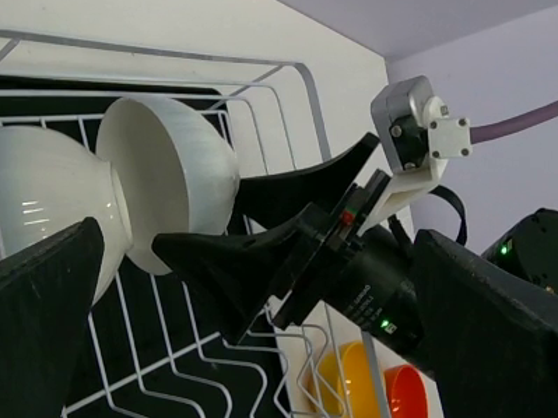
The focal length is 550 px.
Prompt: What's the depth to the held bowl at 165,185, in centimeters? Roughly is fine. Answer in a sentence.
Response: The held bowl at 165,185 appears at a camera distance of 33 cm.

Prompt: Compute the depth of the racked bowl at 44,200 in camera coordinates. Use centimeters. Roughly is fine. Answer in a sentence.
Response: From the viewpoint of this photo, the racked bowl at 44,200 is 27 cm away.

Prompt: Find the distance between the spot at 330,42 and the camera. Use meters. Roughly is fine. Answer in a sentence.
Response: From the viewpoint of this photo, the spot at 330,42 is 0.85 m away.

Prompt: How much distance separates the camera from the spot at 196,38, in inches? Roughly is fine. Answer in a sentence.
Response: The range from the camera to the spot at 196,38 is 23 in.

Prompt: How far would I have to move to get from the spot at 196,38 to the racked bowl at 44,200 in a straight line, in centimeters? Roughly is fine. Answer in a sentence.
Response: The real-world distance between the spot at 196,38 and the racked bowl at 44,200 is approximately 37 cm.

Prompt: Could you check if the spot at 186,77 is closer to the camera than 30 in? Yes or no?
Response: yes

